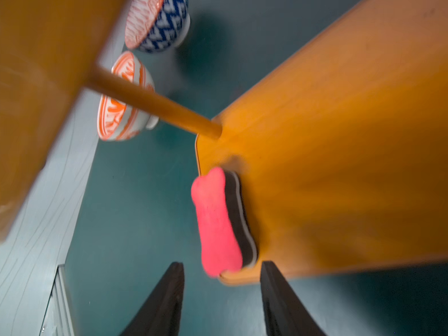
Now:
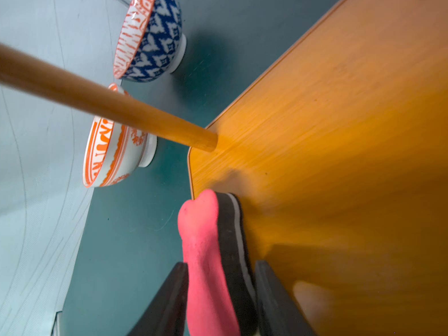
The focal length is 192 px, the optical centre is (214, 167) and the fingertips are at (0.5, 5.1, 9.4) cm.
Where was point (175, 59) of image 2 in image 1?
[181, 35]
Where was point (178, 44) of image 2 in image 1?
[184, 22]
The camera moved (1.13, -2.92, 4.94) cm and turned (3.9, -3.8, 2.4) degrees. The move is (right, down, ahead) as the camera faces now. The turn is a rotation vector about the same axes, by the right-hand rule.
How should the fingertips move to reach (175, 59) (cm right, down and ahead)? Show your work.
In image 1: (181, 35)
Lens distortion: small
Without the rotation = (181, 35) rotated by (-3.9, 3.8, -2.4) degrees = (190, 56)
Disparity in x = 190 - 175 = 15 px
Pixels from centre = 190 - 214 = -24 px
Depth = (focal length · move right - pixels from centre · move ahead) / disparity = (192 · 1.13 - (-24) · 4.94) / 15 = (216.96 - (-118.56)) / 15 = 335.52 / 15 = 22.4 cm
Right of the camera ≈ -4.5 cm
Down from the camera ≈ -11.7 cm
Offset = (right, down, depth) - fingertips = (-4.5, -11.7, 22.4) - (0.5, 5.1, 9.4) = (-5.0, -16.8, 13.0) cm
Is that point where the fingertips would close? no
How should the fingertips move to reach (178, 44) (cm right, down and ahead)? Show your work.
In image 1: (184, 22)
Lens distortion: small
Without the rotation = (184, 22) rotated by (-3.9, 3.8, -2.4) degrees = (193, 44)
Disparity in x = 193 - 178 = 15 px
Pixels from centre = 193 - 214 = -21 px
Depth = (focal length · move right - pixels from centre · move ahead) / disparity = (192 · 1.13 - (-21) · 4.94) / 15 = (216.96 - (-103.74)) / 15 = 320.7 / 15 = 21.4 cm
Right of the camera ≈ -4.0 cm
Down from the camera ≈ -12.7 cm
Offset = (right, down, depth) - fingertips = (-4.0, -12.7, 21.4) - (0.5, 5.1, 9.4) = (-4.5, -17.8, 12.0) cm
Is that point where the fingertips would close? no
